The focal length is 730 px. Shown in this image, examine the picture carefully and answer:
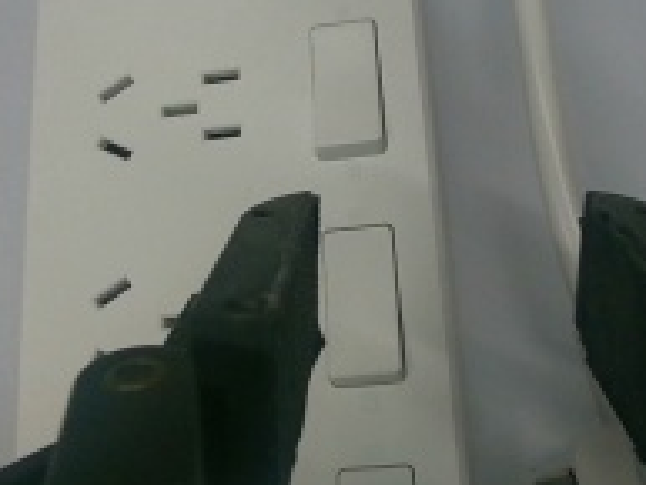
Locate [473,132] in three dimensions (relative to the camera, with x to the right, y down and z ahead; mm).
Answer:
(35, -26, 164)

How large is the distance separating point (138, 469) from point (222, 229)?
0.296 feet

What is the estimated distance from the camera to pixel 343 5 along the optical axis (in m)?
0.152

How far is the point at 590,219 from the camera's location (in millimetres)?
93

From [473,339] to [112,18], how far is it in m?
0.107

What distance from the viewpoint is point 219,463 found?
7.6 centimetres

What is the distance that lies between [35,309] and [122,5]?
0.226ft

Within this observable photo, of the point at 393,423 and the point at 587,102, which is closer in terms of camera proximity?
the point at 393,423

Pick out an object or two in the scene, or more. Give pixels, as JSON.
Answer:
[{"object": "cord", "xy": [523, 25]}]

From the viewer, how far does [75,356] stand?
149mm

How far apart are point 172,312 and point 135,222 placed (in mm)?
21

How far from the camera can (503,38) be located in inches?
6.57

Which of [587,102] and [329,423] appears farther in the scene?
[587,102]

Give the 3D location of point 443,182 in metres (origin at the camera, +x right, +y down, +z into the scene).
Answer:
(0.028, -0.014, 0.164)

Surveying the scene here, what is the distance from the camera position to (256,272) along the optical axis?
0.264ft

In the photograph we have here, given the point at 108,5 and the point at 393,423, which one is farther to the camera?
the point at 108,5

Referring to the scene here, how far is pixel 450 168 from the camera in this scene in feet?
0.537

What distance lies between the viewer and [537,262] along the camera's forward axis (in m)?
0.155
